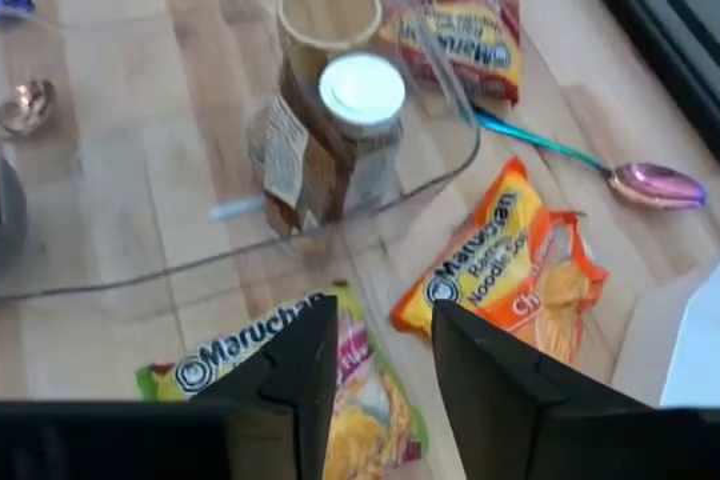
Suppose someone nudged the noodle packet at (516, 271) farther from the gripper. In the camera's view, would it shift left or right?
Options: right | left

right

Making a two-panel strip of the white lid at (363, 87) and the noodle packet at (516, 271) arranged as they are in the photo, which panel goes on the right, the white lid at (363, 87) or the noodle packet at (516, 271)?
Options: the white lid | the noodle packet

the noodle packet

